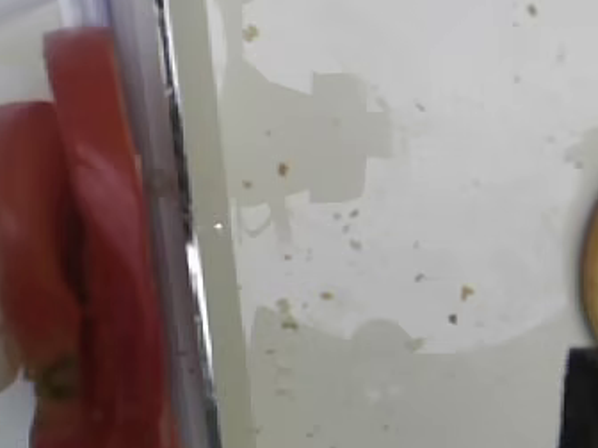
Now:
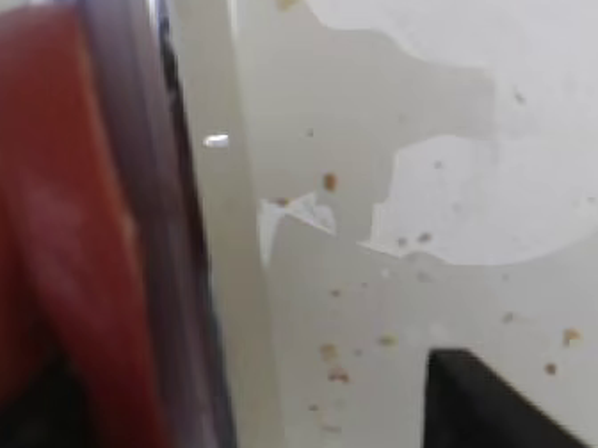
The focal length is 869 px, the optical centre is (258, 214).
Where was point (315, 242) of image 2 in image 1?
[272, 216]
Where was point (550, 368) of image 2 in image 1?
[452, 318]
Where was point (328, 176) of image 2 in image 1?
[281, 165]
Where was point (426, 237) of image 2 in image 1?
[355, 213]
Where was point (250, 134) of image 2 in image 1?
[223, 136]
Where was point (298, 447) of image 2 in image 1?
[259, 384]
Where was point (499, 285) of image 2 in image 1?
[411, 251]
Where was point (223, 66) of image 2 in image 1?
[204, 81]
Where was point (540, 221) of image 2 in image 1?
[439, 201]
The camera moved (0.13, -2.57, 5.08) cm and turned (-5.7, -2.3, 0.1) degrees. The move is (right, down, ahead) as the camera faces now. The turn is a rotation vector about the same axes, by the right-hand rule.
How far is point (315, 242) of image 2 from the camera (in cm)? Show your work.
Same point in image 1: (272, 216)
Lens distortion: small
Without the rotation = (272, 216) rotated by (5.7, 2.3, -0.1) degrees = (307, 129)
Parallax in y = 129 − 242 = -113 px
Pixels from centre = 129 − 214 = -85 px
Depth = (focal length × move down − pixels from centre × move ahead) / parallax = (869 × (-2.57) − (-85) × 5.08) / (-113) = (-2233.33 − (-431.8)) / (-113) = -1801.53 / (-113) = 15.9 cm
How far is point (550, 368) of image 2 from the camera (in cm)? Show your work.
Same point in image 1: (452, 318)
Lens distortion: small
Without the rotation = (452, 318) rotated by (5.7, 2.3, -0.1) degrees = (488, 231)
Parallax in y = 231 − 368 = -137 px
Pixels from centre = 231 − 214 = 17 px
Depth = (focal length × move down − pixels from centre × move ahead) / parallax = (869 × (-2.57) − 17 × 5.08) / (-137) = (-2233.33 − 86.36) / (-137) = -2319.69 / (-137) = 16.9 cm
